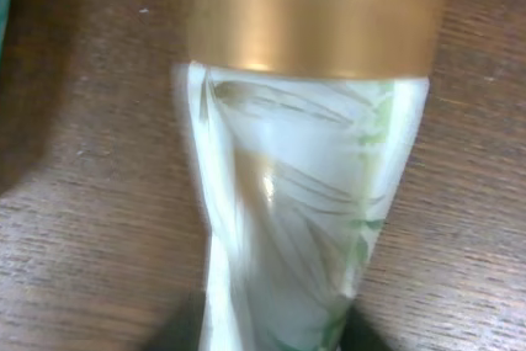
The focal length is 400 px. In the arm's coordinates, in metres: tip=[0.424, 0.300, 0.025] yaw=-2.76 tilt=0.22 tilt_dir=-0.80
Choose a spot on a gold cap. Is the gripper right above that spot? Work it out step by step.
Gold cap: at (309, 11)
Spot straight below the gripper: (262, 313)
Gap right in the image ≈ 0.010 m
Gap up in the image ≈ 0.070 m
Image right, in the arm's axes = (cos(yaw), sin(yaw)) = (cos(-2.76), sin(-2.76)) = (-0.928, -0.372)
Image up, in the arm's axes = (-sin(yaw), cos(yaw)) = (0.372, -0.928)
Move = gap right · image right + gap up · image up = 0.010 · (-0.928, -0.372) + 0.070 · (0.372, -0.928) = (0.017, -0.069) m
Target = tip + move = (0.424, 0.300) + (0.017, -0.069) = (0.441, 0.231) m
Length of the move = √(0.017² + (-0.069)²) = 0.071 m
Lined up (within 0.02 m)? 0.071 ≥ 0.02, so no
